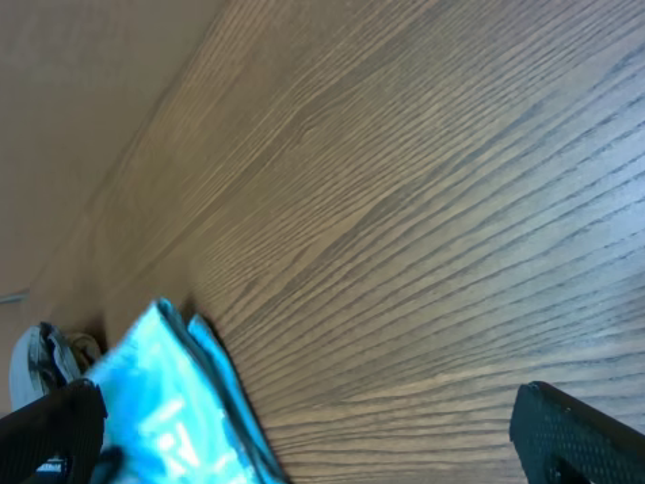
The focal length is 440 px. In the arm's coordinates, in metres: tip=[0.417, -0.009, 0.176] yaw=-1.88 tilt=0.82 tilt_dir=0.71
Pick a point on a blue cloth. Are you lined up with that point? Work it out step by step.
Blue cloth: pixel (183, 427)
Spot straight below the gripper: (548, 301)
Offset right in the image ≈ -0.302 m
Offset up in the image ≈ -0.153 m
Image right, in the arm's axes = (cos(yaw), sin(yaw)) = (cos(-1.88), sin(-1.88)) = (-0.304, -0.953)
Image up, in the arm's axes = (-sin(yaw), cos(yaw)) = (0.953, -0.304)
Move = offset right · image right + offset up · image up = -0.302 · (-0.304, -0.953) + (-0.153) · (0.953, -0.304) = (-0.054, 0.334) m
Goal = tip + move = (0.417, -0.009) + (-0.054, 0.334) = (0.363, 0.325) m
Length of the move = √((-0.054)² + 0.334²) = 0.338 m
Lined up (within 0.02 m)? 0.338 ≥ 0.02, so no
